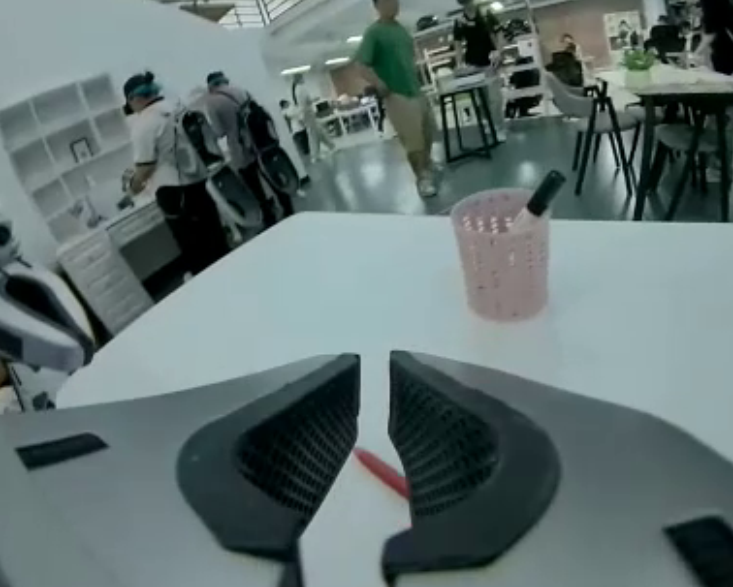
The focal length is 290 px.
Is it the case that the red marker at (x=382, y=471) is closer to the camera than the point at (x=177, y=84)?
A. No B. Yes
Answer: B. Yes
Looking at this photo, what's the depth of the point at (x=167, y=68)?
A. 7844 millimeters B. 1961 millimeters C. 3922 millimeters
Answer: B. 1961 millimeters
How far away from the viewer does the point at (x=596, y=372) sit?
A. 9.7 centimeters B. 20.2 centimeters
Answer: B. 20.2 centimeters
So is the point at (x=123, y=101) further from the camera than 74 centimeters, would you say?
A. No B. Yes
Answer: B. Yes
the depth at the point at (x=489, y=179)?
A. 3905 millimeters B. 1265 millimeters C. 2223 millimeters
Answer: C. 2223 millimeters
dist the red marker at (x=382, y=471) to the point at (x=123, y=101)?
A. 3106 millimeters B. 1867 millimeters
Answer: A. 3106 millimeters
